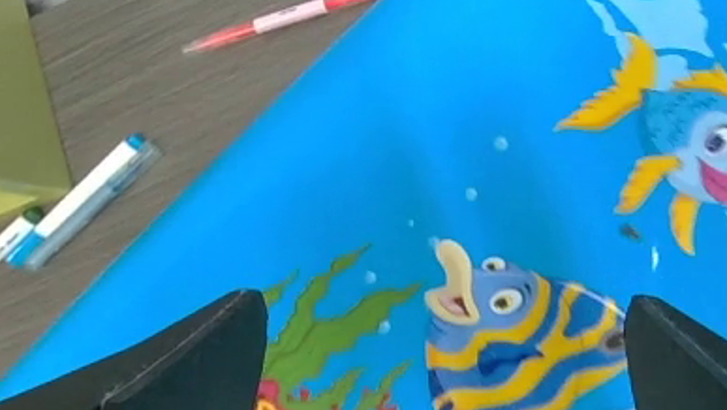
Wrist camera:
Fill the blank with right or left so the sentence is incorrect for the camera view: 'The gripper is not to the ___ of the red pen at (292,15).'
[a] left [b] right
b
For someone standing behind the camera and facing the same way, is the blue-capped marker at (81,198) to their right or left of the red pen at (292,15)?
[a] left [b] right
a
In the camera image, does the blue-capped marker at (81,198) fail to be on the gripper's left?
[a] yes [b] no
b
